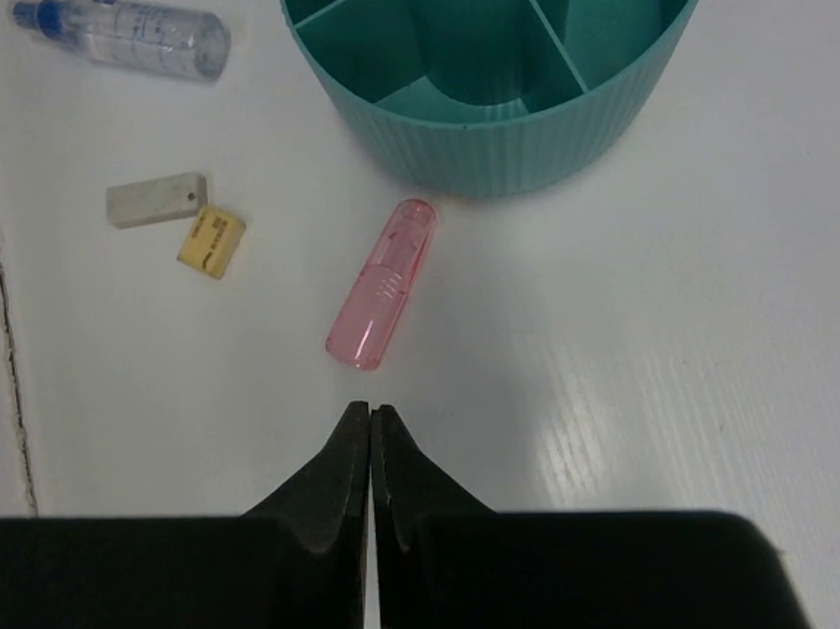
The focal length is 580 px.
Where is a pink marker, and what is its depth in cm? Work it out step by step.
Location: (382, 286)
Endpoints: (348, 363), (418, 199)
Size in pixels = sqrt((418 - 348)^2 + (363 - 199)^2) = 178 px
Actual size: about 8.5 cm
Depth = focal length * actual size / size in pixels = 580 * 8.5 / 178 = 27.7 cm
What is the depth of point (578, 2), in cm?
25.6
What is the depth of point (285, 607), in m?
0.04
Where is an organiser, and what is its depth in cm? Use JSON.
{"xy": [487, 142], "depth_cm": 19.9}
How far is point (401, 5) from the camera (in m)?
0.23
